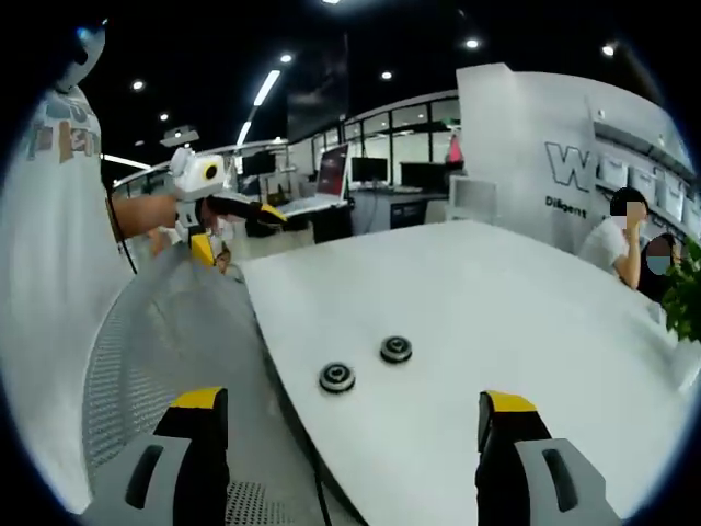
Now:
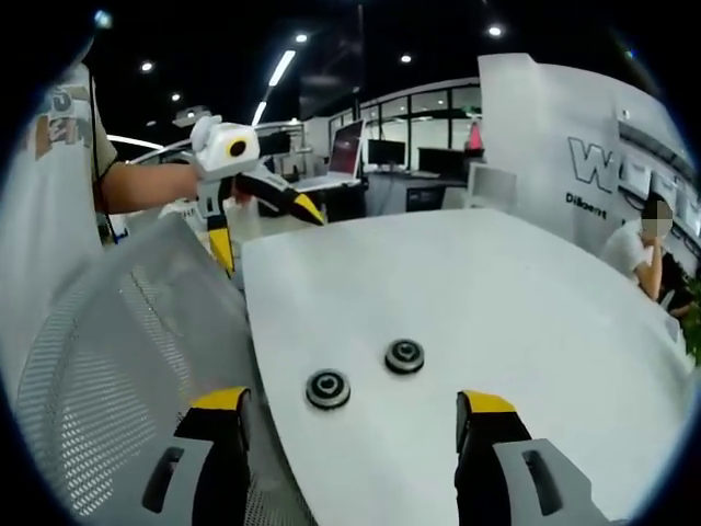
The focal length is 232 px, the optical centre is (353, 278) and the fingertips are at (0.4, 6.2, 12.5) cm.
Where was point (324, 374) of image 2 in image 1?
[333, 365]
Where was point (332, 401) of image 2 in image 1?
[341, 386]
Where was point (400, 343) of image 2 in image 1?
[392, 339]
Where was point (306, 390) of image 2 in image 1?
[319, 379]
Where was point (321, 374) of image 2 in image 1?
[331, 365]
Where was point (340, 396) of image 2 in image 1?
[347, 381]
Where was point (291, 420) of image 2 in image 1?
[309, 405]
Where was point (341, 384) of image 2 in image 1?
[347, 372]
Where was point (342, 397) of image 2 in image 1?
[348, 382]
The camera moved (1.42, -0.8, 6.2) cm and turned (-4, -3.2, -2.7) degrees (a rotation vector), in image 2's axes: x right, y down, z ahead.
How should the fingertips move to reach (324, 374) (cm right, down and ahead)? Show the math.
Match in image 1: (333, 365)
Lens distortion: small
Without the rotation = (333, 365) rotated by (4, 3.2, 2.7) degrees = (343, 346)
Parallax in y = 346 - 374 = -28 px
Pixels from centre = 346 - 278 = 68 px
Depth = (focal length × move down - pixels from centre × move ahead) / parallax = (232 × (-0.8) - 68 × 6.2) / (-28) = (-185.6 - 421.6) / (-28) = -607.2 / (-28) = 21.7 cm
Right of the camera ≈ -2.9 cm
Down from the camera ≈ 9.6 cm
From the fingertips = (right, down, depth) - fingertips = (-2.9, 9.6, 21.7) - (0.4, 6.2, 12.5) = (-3.3, 3.4, 9.2) cm
If I closed now, would that point be between the fingertips? no
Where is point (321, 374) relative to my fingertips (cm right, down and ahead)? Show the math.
Match in image 1: (331, 365)
Lens distortion: small
Without the rotation = (331, 365) rotated by (4, 3.2, 2.7) degrees = (341, 346)
Parallax in y = 346 - 374 = -28 px
Pixels from centre = 346 - 278 = 68 px
Depth = (focal length × move down - pixels from centre × move ahead) / parallax = (232 × (-0.8) - 68 × 6.2) / (-28) = (-185.6 - 421.6) / (-28) = -607.2 / (-28) = 21.7 cm
Right of the camera ≈ -3.2 cm
Down from the camera ≈ 9.6 cm
From the fingertips = (right, down, depth) - fingertips = (-3.2, 9.6, 21.7) - (0.4, 6.2, 12.5) = (-3.6, 3.4, 9.2) cm
If I closed now, would that point be between the fingertips? no
